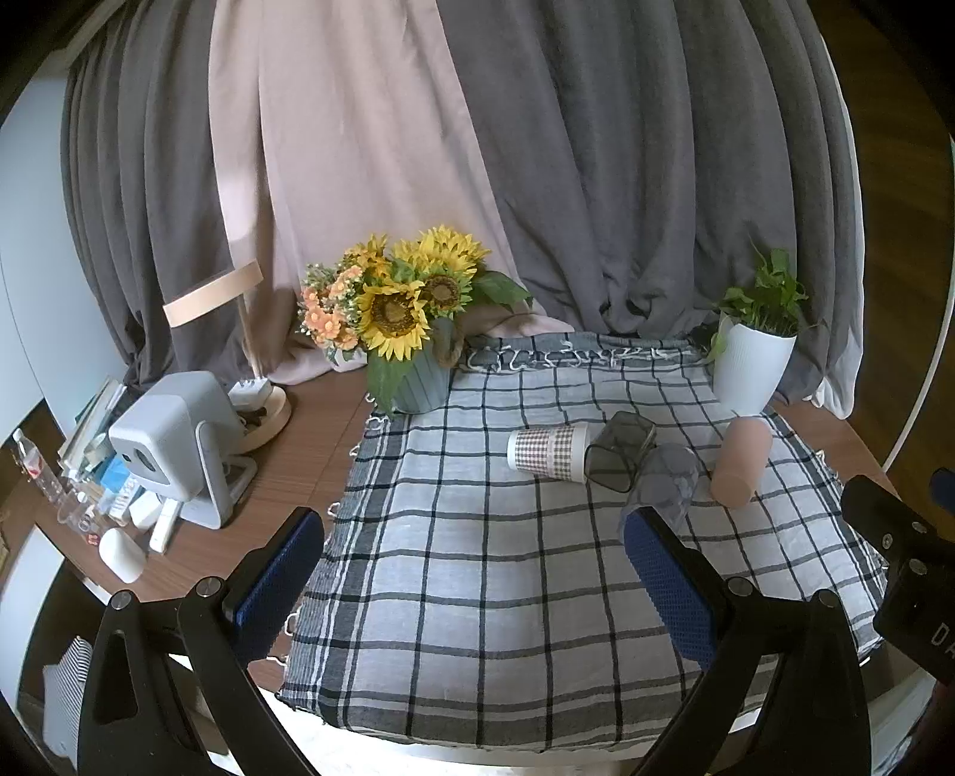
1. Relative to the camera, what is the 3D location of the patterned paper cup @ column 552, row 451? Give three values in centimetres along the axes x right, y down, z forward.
(9.0, 5.3, 41.0)
